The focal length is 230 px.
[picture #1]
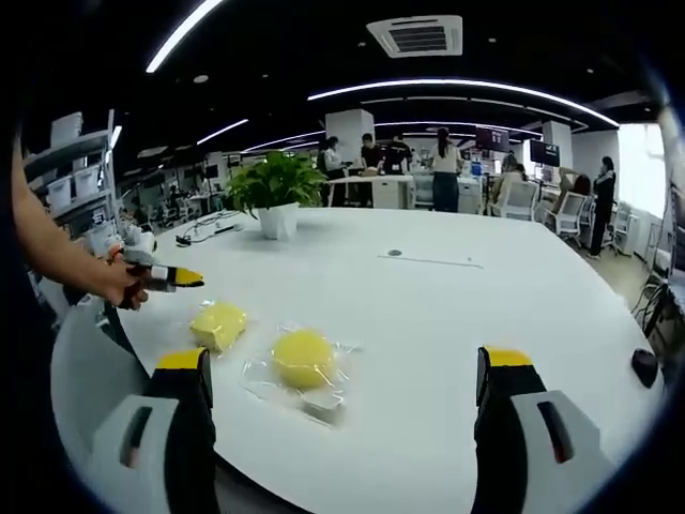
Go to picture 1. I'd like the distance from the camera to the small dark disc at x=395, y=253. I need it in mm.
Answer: 637
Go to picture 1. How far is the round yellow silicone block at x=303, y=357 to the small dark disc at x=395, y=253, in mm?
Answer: 449
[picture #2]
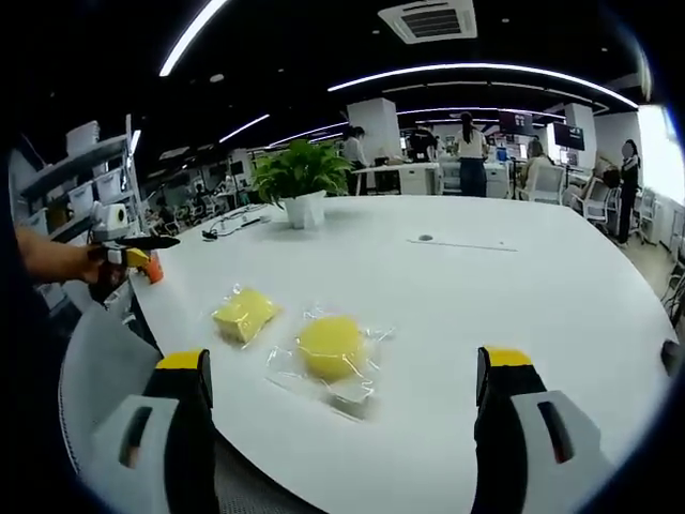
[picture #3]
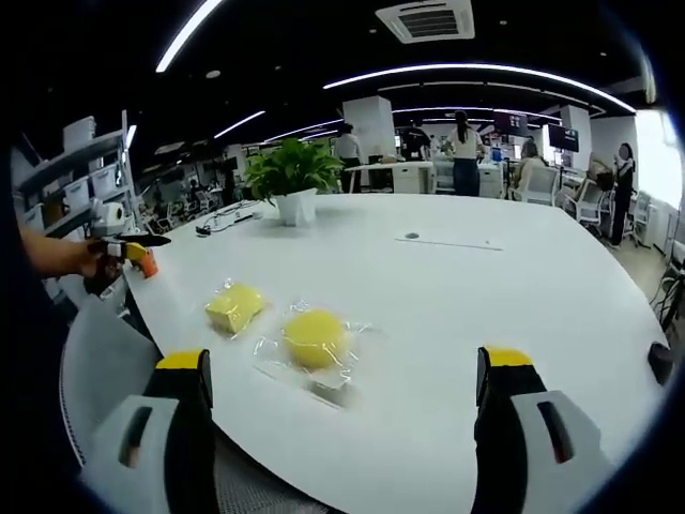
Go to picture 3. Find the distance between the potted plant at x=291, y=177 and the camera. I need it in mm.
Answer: 745
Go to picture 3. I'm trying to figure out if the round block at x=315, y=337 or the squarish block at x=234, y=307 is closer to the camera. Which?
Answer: round block
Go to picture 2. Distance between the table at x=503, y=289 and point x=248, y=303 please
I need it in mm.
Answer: 446
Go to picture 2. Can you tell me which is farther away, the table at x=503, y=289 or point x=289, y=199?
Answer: point x=289, y=199
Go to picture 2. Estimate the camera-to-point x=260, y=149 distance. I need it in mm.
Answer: 5577
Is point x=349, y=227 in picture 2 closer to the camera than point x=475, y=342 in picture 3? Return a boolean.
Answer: False
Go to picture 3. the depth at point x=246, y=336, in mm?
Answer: 324
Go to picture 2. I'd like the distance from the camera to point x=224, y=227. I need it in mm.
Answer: 1183
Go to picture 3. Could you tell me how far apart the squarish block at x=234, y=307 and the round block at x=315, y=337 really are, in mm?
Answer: 165
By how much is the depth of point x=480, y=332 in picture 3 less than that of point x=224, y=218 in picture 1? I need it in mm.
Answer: 1157
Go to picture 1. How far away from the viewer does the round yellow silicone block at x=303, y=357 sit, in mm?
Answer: 254
